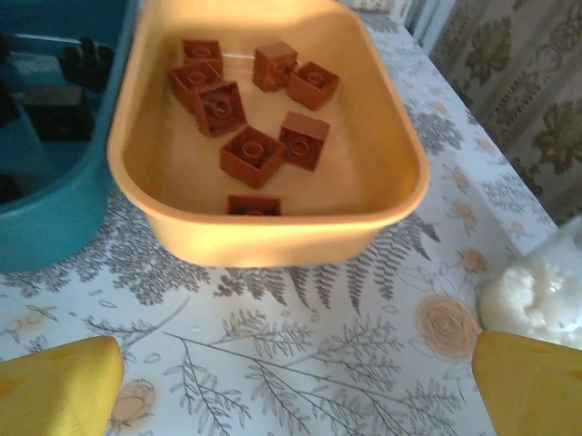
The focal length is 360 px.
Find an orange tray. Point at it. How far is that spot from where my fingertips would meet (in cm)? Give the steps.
Where the fingertips would meet: pixel (298, 352), depth ≈ 9.3 cm
Orange tray: pixel (274, 231), depth ≈ 15.8 cm
Ahead = object depth − fingertip depth = 15.8 − 9.3 = 6.5 cm
Right of the fingertips ≈ -1.0 cm
Down from the fingertips ≈ -3.0 cm
Distance = √(ahead² + right² + down²) = √(6.5² + (-1.0)² + (-3.0)²) = 7.2 cm
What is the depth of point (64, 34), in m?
0.293
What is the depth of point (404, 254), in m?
0.237
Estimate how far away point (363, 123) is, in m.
0.260
